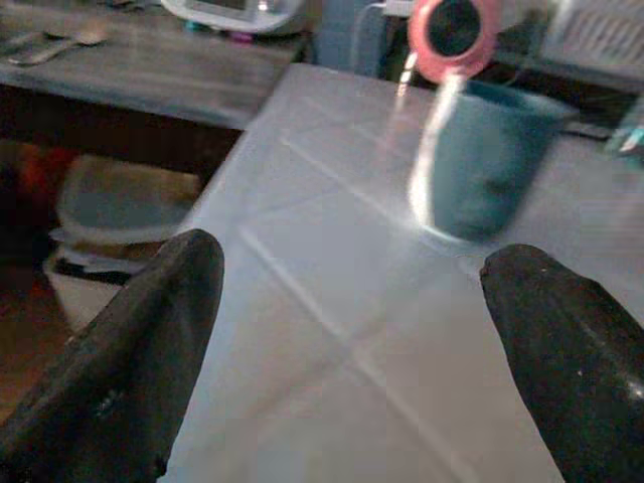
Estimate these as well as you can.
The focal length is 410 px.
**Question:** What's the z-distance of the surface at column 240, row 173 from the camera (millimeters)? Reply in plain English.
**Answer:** About 298 millimeters from the camera.

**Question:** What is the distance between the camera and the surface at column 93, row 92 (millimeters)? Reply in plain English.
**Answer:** I'd estimate 406 millimeters.

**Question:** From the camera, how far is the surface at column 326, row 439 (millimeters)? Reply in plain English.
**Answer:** Maybe 143 millimeters.

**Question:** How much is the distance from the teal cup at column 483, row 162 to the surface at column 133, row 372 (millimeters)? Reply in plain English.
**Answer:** It's about 219 millimeters.

